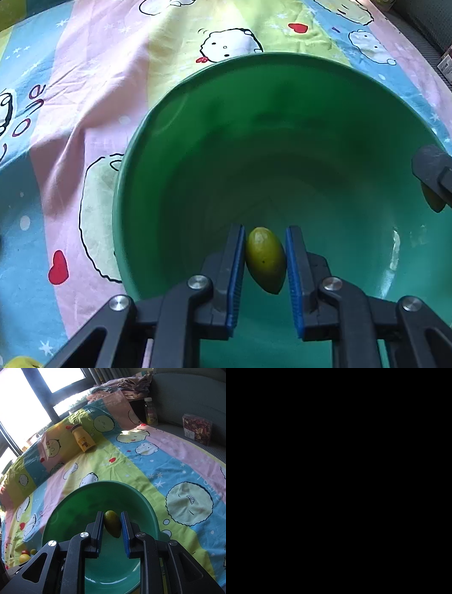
Distance of the small green fruit at (266, 261) relative to the green bowl at (127, 162)?
[a] 0.016 meters
[b] 0.035 meters
[c] 0.076 meters
[d] 0.008 meters
=> [c]
Measured from the camera, is the green bowl at (127, 162) farther than the cloth at (106, 68)?
[a] Yes
[b] No
=> [b]
How much extra depth does the spot at (283, 130) have over the small green fruit at (266, 261)?
[a] 0.021 meters
[b] 0.095 meters
[c] 0.035 meters
[d] 0.058 meters
=> [b]
At what distance from the camera does the spot at (437, 290) appear?
[a] 0.113 meters
[b] 0.328 meters
[c] 0.193 meters
[d] 0.557 meters
=> [a]
distance from camera to the spot at (129, 80)?
[a] 0.202 meters
[b] 0.414 meters
[c] 0.289 meters
=> [a]
How far does the camera sit from the spot at (433, 104)?
[a] 0.081 meters
[b] 0.153 meters
[c] 0.043 meters
[d] 0.286 meters
=> [d]
What distance is the spot at (433, 102) from the camera at?
[a] 0.051 meters
[b] 0.091 meters
[c] 0.288 meters
[d] 0.162 meters
=> [c]
